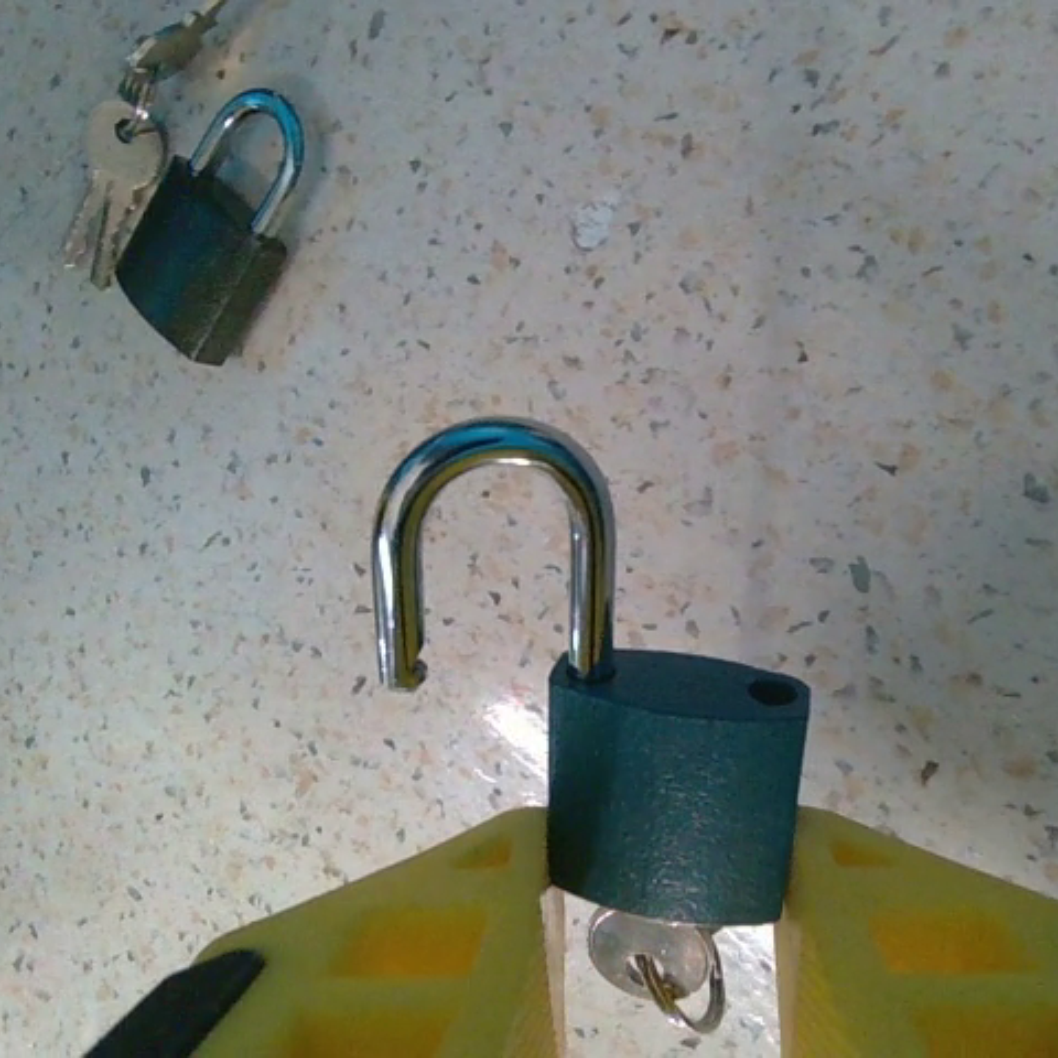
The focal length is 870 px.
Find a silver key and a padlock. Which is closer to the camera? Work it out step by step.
Silver key: at (124, 166), depth: about 18.4 cm
Padlock: at (203, 258), depth: about 16.3 cm
Depths: 16.3 < 18.4
Closer: padlock
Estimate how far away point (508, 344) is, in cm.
15.0
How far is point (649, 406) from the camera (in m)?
0.140
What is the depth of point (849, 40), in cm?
12.7
